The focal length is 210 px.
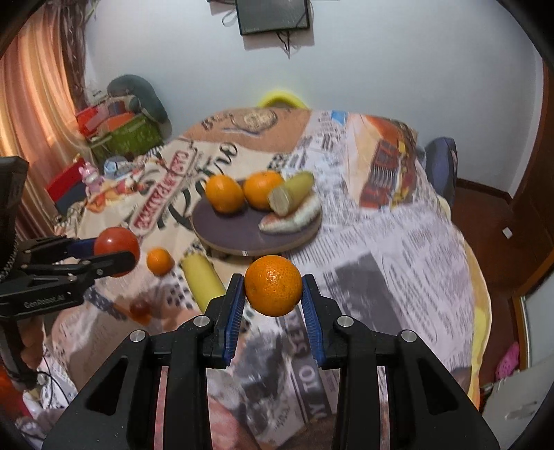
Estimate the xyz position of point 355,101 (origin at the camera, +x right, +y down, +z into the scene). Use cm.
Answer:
(50.5, -76.3, 104.0)

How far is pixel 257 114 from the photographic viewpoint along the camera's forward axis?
57.0cm

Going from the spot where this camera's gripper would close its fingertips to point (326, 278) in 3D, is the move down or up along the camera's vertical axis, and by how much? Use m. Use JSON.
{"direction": "down", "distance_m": 0.022}

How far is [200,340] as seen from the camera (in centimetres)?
6.9

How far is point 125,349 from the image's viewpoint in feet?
0.180

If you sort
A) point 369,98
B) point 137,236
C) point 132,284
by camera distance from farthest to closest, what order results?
point 369,98
point 137,236
point 132,284

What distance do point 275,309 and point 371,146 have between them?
0.423 metres

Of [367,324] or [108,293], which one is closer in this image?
[367,324]

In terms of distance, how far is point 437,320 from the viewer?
17.7 cm

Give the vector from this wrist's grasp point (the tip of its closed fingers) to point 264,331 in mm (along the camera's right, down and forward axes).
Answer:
(-8, 70, 76)

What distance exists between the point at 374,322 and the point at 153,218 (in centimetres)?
38.2

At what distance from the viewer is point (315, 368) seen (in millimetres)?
174

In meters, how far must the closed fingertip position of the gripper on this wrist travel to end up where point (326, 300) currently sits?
0.044

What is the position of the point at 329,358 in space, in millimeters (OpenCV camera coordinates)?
(20, 45, 63)

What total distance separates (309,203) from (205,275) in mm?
168

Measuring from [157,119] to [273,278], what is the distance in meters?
1.686

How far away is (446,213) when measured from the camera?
0.337m

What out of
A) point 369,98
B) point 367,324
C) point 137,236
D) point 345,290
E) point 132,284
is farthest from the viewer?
point 369,98

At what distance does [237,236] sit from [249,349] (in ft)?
0.489

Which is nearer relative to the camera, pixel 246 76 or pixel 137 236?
pixel 137 236

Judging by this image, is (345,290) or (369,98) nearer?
(345,290)

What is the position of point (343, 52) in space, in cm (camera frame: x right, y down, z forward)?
(40.4, -98.5, 83.4)

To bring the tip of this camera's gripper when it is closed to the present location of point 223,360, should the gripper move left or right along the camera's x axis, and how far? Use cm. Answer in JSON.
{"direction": "left", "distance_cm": 1.8}

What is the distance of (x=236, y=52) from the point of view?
0.956 meters

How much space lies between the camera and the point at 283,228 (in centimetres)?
28.6

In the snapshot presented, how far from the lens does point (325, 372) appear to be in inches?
6.67

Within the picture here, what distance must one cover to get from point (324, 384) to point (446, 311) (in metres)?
0.170
